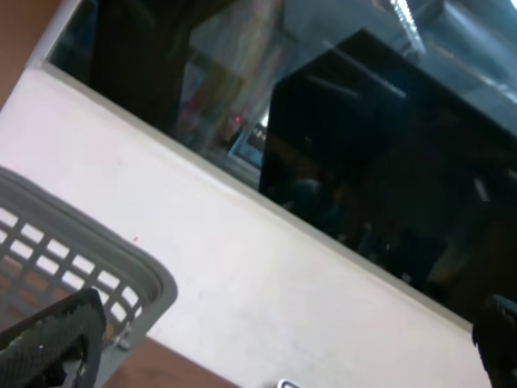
required lateral move for the basket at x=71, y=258 ... left
axial distance tip to the basket (cm) ... 27
